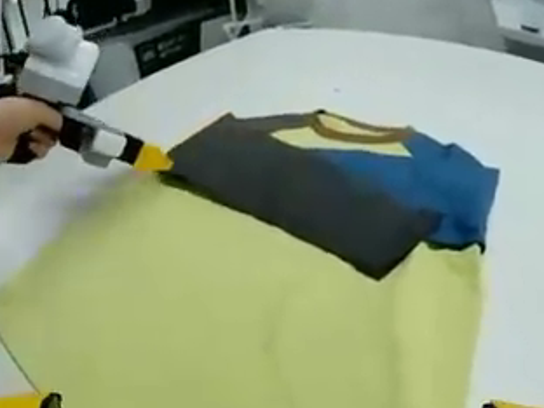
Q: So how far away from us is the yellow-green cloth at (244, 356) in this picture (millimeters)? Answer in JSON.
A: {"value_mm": 208}
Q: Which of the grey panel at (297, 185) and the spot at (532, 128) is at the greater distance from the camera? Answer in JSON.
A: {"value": "spot at (532, 128)"}
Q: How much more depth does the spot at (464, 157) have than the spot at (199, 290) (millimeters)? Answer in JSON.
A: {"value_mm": 108}
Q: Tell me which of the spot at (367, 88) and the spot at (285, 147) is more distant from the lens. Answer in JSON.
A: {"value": "spot at (367, 88)"}
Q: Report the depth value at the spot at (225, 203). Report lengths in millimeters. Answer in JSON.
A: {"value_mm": 338}
